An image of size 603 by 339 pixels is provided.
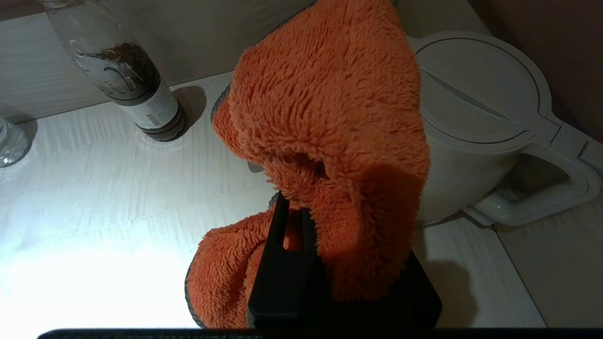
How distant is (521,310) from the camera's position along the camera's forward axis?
12.89 inches

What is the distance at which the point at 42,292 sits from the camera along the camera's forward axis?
35.8 centimetres

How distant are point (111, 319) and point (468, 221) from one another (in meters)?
0.431

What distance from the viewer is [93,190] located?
16.04 inches

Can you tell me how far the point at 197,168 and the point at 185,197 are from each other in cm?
4.3

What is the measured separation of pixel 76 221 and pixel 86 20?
257mm

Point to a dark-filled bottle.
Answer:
(127, 80)

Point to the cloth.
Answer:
[325,136]

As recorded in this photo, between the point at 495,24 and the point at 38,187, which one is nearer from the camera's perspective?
the point at 495,24

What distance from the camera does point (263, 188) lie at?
1.295 ft

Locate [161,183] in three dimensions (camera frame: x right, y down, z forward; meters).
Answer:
(-0.187, 0.017, 0.405)

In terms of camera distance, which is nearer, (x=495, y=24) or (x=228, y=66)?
(x=495, y=24)

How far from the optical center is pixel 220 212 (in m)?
0.385

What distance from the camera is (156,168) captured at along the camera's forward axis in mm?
415

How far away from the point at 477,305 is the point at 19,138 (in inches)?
24.75

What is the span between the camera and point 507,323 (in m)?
0.327

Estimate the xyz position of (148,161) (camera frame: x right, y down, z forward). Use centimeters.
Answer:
(-21.3, -1.2, 41.9)

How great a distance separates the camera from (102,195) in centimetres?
40.4

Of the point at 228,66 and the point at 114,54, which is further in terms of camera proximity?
the point at 228,66
